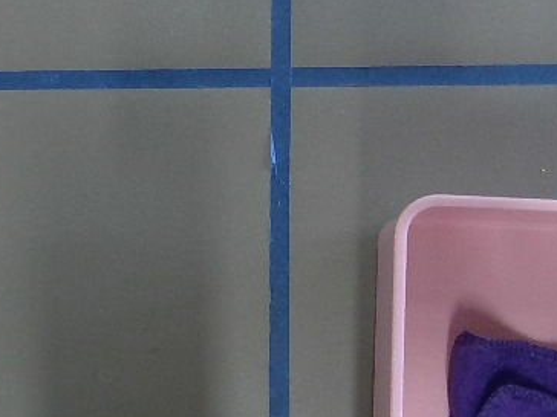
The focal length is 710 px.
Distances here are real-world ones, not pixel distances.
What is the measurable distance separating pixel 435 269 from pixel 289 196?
0.078 meters

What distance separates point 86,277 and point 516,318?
0.211 meters

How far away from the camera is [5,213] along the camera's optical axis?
1.171ft

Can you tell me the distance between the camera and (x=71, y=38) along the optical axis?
0.356 m

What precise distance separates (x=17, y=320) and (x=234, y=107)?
15.7 centimetres

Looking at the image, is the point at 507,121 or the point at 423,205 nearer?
the point at 423,205

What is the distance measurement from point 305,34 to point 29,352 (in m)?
0.215

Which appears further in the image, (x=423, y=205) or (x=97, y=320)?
(x=97, y=320)

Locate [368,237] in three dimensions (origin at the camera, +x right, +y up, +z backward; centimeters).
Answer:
(4.4, -1.4, -35.9)

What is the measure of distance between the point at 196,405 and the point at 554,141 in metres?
0.218

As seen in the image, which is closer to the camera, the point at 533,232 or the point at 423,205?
the point at 423,205

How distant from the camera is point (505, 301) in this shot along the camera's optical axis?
35.6cm

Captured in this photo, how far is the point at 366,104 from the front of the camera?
0.358 metres

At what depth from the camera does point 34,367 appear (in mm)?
358

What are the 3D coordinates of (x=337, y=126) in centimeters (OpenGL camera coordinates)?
(2.9, 4.1, -35.8)

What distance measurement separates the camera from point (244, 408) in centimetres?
35.9

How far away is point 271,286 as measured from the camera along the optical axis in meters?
0.358

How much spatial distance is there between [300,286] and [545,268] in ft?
0.381

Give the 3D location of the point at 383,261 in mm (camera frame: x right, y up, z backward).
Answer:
(47, -24, -328)

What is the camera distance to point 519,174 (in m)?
0.359

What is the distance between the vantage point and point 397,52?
1.173 ft
